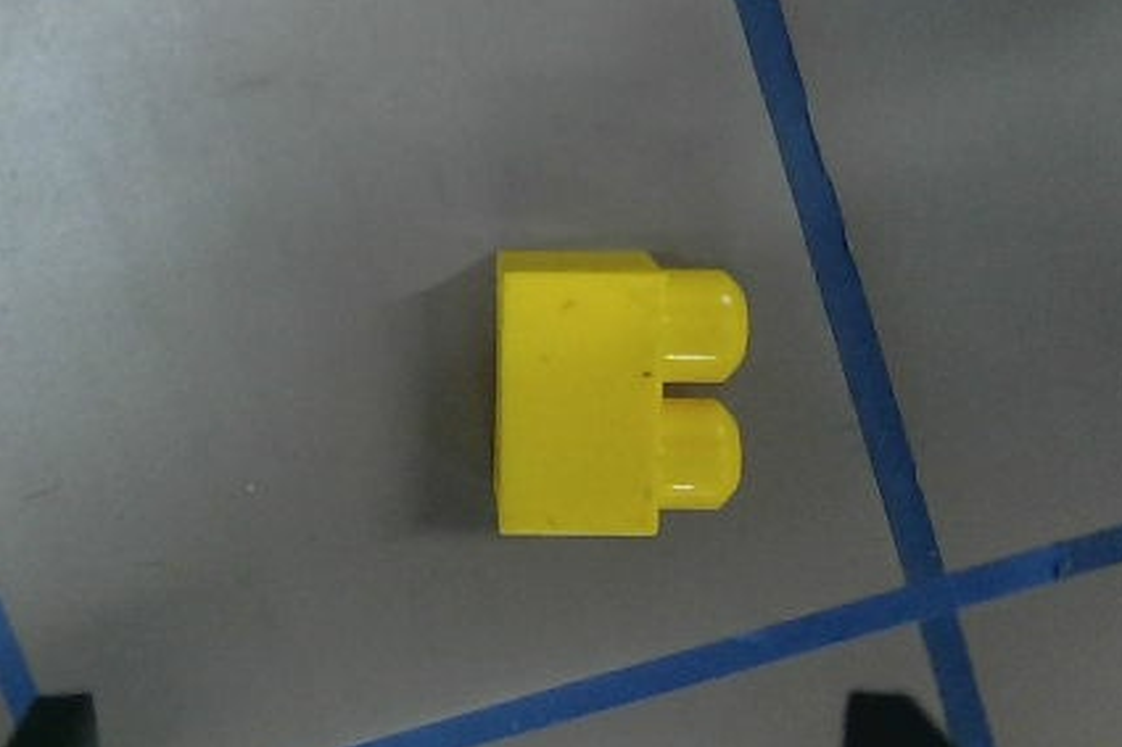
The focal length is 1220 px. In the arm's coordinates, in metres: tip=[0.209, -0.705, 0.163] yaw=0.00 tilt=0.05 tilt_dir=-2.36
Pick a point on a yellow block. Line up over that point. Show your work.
Yellow block: at (597, 331)
Spot straight below the gripper: (458, 404)
Offset right in the image ≈ 0.031 m
Offset up in the image ≈ 0.025 m
Image right, in the arm's axes = (cos(yaw), sin(yaw)) = (cos(0.00), sin(0.00)) = (1.000, 0.000)
Image up, in the arm's axes = (-sin(yaw), cos(yaw)) = (0.000, 1.000)
Move = offset right × image right + offset up × image up = 0.031 × (1.000, 0.000) + 0.025 × (0.000, 1.000) = (0.031, 0.025) m
Goal = tip + move = (0.209, -0.705) + (0.031, 0.025) = (0.240, -0.680) m
Distance to move = √(0.031² + 0.025²) = 0.040 m
Lined up before the move (within 0.02 m)? 0.040 ≥ 0.02, so no
